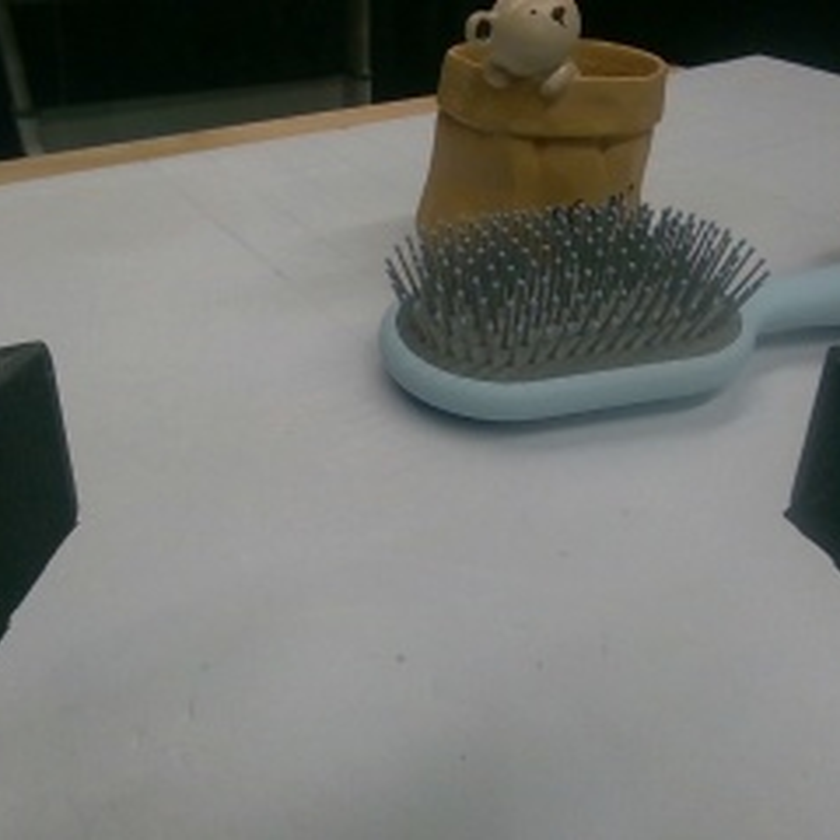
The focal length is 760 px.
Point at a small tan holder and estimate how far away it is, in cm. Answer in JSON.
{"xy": [526, 152], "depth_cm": 24.5}
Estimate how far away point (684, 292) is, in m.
0.225
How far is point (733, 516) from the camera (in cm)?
19.4
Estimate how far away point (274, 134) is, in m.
0.471
